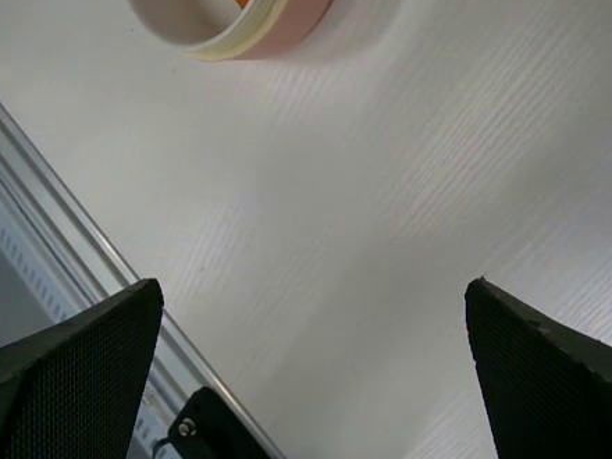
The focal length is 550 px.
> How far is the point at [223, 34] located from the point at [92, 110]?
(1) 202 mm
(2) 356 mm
1
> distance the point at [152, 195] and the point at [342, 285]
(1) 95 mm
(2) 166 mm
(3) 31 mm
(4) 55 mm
2
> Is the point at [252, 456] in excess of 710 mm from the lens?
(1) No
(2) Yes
1
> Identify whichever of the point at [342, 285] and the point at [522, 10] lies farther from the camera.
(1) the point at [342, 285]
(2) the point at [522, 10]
1
